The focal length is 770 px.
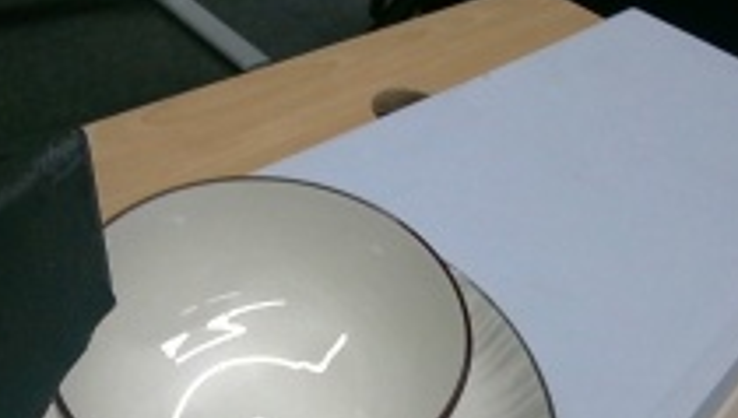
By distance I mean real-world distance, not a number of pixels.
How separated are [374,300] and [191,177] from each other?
0.175 metres

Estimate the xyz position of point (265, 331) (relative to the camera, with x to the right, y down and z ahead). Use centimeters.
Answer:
(-3.7, 4.4, 27.6)

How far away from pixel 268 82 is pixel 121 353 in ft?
0.796

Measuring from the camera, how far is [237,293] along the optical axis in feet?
0.891

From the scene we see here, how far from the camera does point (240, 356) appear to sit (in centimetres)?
27.3

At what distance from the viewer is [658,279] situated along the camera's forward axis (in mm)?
356

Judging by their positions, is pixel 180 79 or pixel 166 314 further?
pixel 180 79

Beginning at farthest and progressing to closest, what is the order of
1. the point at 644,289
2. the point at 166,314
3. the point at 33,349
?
the point at 644,289, the point at 166,314, the point at 33,349

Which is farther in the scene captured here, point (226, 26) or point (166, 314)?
point (226, 26)

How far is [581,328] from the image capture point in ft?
1.067

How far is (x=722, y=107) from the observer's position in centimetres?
49.4

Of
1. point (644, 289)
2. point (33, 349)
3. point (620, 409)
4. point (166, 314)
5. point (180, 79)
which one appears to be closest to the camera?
point (33, 349)

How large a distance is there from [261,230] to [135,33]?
5.222 feet

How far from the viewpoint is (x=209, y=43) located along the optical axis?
1711 millimetres

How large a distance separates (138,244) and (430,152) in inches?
7.92

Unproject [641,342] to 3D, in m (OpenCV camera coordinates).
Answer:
(0.117, 0.057, 0.323)

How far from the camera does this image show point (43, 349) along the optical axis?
79 millimetres

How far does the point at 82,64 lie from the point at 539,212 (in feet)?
4.689

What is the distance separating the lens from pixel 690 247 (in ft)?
1.241

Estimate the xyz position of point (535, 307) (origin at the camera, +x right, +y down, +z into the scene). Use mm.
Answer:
(73, 43, 331)

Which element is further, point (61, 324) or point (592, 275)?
point (592, 275)

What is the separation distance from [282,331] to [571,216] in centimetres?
17.7

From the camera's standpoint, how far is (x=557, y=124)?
1.469ft
